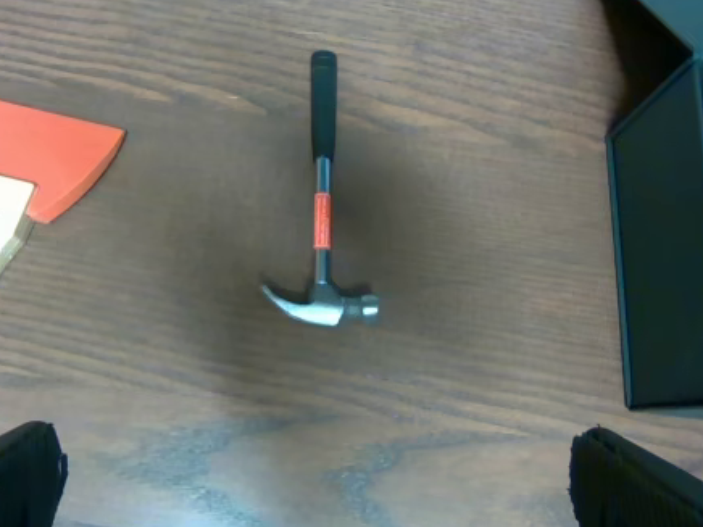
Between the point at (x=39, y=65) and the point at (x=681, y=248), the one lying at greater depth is the point at (x=39, y=65).
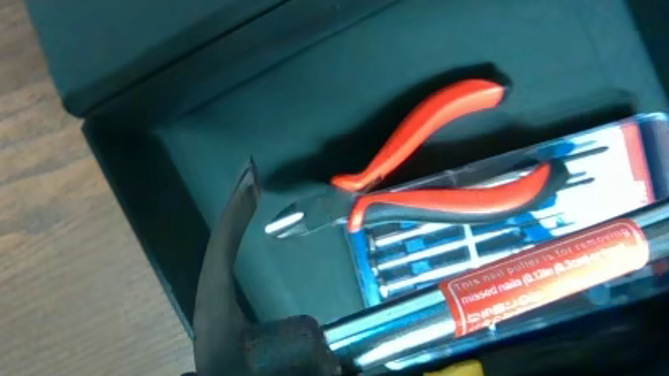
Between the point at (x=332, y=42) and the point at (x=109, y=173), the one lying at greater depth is the point at (x=332, y=42).
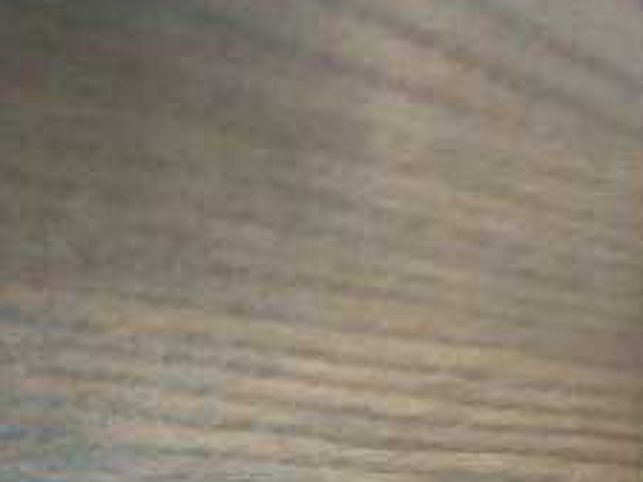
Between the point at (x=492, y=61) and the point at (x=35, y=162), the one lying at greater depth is the point at (x=492, y=61).
